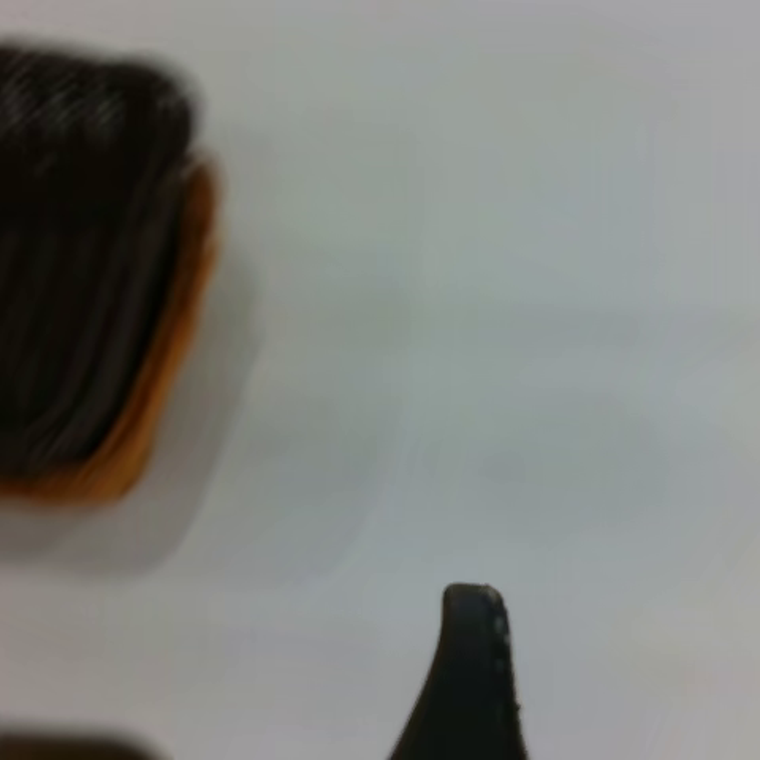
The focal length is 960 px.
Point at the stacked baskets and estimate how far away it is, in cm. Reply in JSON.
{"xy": [13, 254], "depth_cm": 52.4}
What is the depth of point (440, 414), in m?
0.512
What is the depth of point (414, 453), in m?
0.503
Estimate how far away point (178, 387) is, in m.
0.526
